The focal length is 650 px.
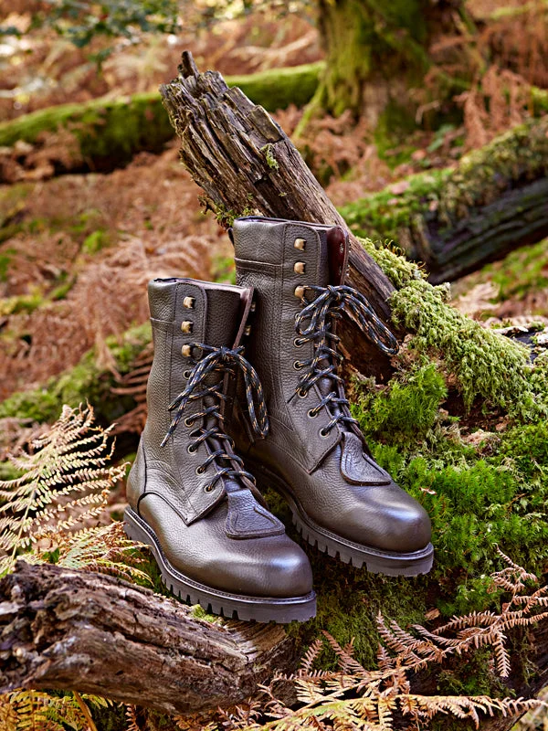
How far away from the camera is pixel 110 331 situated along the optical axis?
4.91m

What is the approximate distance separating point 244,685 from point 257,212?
1.77m

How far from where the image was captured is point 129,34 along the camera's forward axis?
19.7ft

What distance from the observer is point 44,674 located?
1511mm

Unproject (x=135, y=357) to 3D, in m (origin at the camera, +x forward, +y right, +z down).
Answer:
(4.64, -0.99, -0.06)

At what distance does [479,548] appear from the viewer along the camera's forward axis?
2348mm

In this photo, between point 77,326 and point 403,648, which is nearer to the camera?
point 403,648

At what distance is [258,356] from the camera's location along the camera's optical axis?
2.53m

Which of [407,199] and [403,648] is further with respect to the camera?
[407,199]

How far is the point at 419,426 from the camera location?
2678 millimetres

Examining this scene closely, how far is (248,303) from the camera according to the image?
7.72ft

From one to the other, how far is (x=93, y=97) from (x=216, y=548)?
419 inches

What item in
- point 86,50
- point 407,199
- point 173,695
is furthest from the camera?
point 86,50

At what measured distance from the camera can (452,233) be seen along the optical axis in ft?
16.0

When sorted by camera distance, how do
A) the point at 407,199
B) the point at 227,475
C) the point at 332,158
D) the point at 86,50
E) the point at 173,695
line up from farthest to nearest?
the point at 86,50 → the point at 332,158 → the point at 407,199 → the point at 227,475 → the point at 173,695

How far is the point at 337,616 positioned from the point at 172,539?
2.09 feet

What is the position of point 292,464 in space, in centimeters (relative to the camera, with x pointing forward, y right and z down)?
(239, 7, 36)

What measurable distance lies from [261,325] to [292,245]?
0.33 metres

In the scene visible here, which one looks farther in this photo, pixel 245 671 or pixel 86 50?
pixel 86 50

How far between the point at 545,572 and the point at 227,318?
150 cm

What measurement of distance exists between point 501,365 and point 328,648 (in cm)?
138

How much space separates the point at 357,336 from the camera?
2.78 meters

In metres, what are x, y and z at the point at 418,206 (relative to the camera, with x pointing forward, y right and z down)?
(4.76, 1.06, -1.16)
